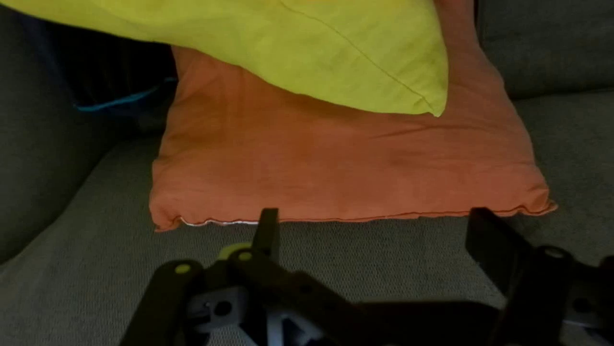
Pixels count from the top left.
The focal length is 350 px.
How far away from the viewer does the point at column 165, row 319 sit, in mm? Depth: 86 mm.
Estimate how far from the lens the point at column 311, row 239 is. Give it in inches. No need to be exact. Close to 15 in.
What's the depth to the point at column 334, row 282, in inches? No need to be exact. Its depth is about 14 in.
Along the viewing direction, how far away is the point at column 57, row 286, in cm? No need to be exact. Roughly 38 cm from the viewpoint.
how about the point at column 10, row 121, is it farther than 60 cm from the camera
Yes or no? no
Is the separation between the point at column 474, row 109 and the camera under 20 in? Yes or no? yes
